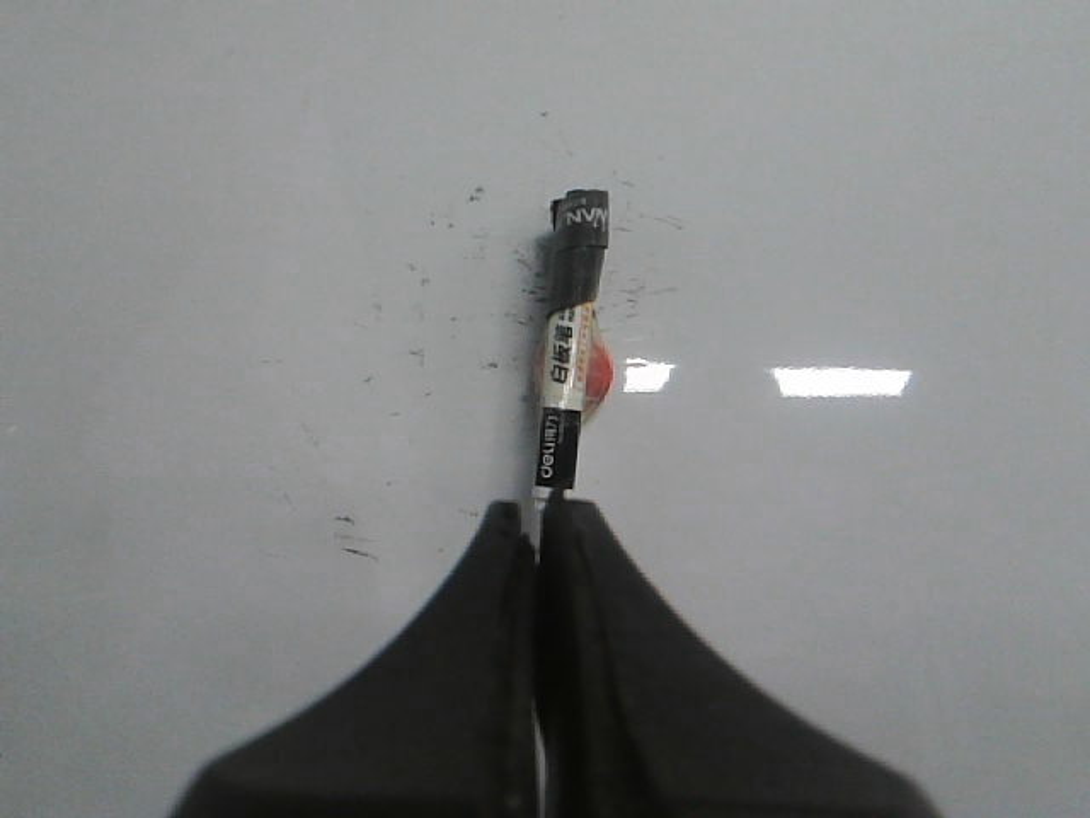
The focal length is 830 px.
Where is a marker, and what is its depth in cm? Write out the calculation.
Location: (569, 311)
Edge pixels: (543, 346), (594, 349)
Size in the image = √((594 − 543)² + (349 − 346)²) = 51 px
True size ≈ 1.6 cm
Distance from the camera = focal length × true size ÷ size in the image = 830 × 1.6 ÷ 51 = 26.0 cm
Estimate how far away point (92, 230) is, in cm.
33.2
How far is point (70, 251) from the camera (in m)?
0.33
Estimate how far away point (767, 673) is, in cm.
31.0
